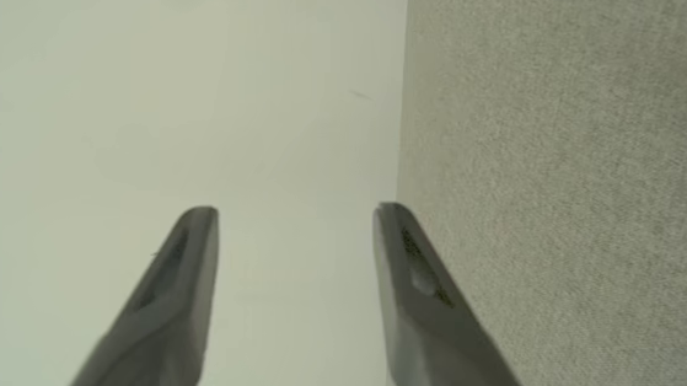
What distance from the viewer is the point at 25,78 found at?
0.602 meters

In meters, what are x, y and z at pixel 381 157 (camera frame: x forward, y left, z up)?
(0.698, -0.044, 0.041)

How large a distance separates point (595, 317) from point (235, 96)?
50.9 cm

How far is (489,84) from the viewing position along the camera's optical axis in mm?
271

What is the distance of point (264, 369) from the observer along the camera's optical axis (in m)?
0.823

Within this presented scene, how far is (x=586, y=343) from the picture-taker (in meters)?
0.209

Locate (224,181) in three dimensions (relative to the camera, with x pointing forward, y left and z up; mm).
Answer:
(688, 138, 14)

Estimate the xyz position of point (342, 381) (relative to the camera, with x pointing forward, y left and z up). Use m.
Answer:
(0.847, 0.002, -0.268)

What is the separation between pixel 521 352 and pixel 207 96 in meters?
0.478

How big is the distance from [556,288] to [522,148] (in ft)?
0.187

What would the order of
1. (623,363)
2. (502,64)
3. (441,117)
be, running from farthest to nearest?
(441,117), (502,64), (623,363)

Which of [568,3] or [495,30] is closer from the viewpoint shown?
[568,3]

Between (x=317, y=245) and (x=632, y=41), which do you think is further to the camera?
(x=317, y=245)

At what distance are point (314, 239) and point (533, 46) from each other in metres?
0.529

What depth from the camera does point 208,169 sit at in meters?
0.678

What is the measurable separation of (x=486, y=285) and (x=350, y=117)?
1.350 ft

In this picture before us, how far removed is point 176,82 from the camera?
0.633m

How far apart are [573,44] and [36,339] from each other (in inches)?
28.56

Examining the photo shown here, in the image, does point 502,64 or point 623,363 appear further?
point 502,64

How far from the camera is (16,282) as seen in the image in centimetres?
68.6

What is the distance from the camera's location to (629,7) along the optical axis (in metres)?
0.178

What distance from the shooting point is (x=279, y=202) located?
709 mm

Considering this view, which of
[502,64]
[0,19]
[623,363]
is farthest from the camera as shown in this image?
[0,19]
